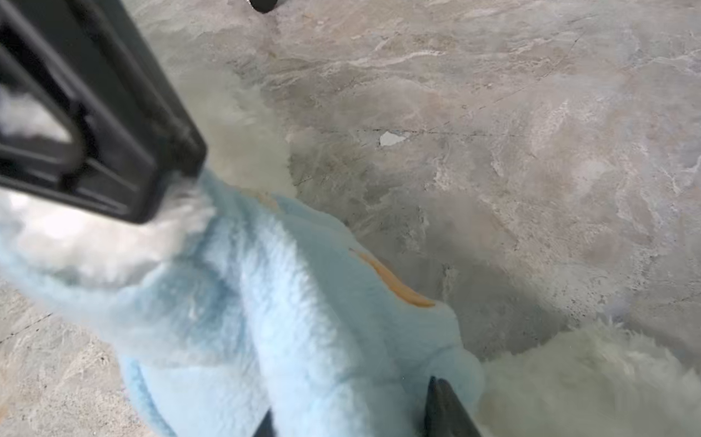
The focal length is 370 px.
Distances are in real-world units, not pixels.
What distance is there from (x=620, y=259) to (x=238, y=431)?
0.741 ft

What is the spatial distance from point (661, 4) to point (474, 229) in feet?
0.970

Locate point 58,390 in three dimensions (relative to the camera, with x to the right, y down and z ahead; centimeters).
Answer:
(-17.8, 9.7, 24.3)

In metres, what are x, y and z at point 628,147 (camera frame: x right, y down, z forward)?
(0.197, -0.047, 0.257)

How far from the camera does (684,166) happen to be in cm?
24.2

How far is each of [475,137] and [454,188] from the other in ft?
0.161

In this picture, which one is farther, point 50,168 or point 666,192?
point 666,192

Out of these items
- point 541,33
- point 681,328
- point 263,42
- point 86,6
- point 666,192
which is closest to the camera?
point 86,6

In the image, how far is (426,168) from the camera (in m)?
0.278

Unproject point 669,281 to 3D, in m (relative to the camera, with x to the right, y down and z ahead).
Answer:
(0.180, 0.033, 0.209)

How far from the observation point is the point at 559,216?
0.788ft

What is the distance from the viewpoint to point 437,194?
0.264 meters

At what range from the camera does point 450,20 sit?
367 mm

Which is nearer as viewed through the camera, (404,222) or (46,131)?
(46,131)

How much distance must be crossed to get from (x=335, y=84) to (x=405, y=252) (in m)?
0.177

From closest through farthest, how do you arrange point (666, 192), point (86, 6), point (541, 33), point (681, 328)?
point (86, 6), point (681, 328), point (666, 192), point (541, 33)

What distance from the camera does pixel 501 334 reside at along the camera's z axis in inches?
8.31

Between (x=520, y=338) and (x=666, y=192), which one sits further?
(x=666, y=192)

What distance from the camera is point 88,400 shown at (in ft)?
0.775

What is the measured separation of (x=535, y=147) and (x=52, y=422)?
1.152 feet

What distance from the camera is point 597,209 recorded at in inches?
9.37

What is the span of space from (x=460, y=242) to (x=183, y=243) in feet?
0.657

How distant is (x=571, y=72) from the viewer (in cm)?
30.2
